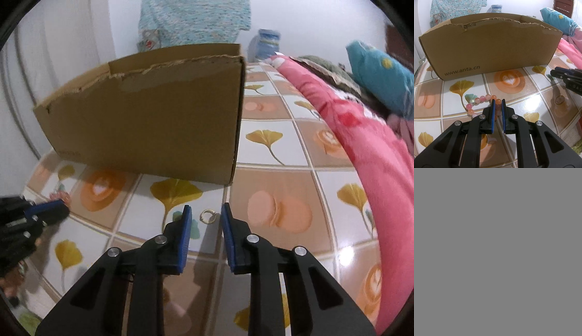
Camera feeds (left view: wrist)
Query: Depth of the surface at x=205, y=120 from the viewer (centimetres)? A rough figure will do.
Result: 10 cm
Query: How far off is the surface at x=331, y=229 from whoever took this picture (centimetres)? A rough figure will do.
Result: 10 cm
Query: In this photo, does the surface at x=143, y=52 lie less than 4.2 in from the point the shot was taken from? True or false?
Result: false
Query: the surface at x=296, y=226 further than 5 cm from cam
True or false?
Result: true
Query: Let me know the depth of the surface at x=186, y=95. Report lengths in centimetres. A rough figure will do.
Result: 9 cm
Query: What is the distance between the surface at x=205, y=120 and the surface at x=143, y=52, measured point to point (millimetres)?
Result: 278 mm
